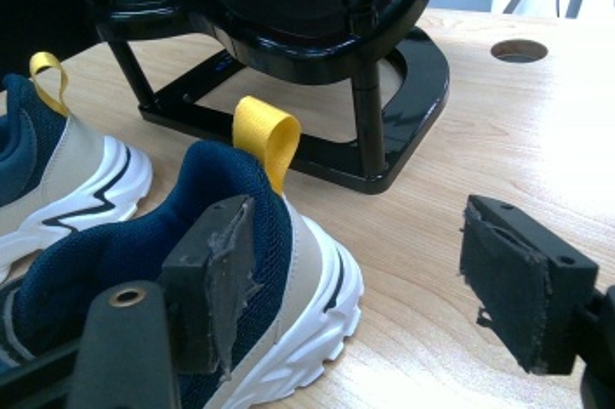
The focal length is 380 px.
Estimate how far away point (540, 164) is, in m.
0.253
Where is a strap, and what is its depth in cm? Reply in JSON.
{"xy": [265, 126], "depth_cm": 13.6}
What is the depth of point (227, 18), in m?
0.222
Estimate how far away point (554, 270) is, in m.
0.066
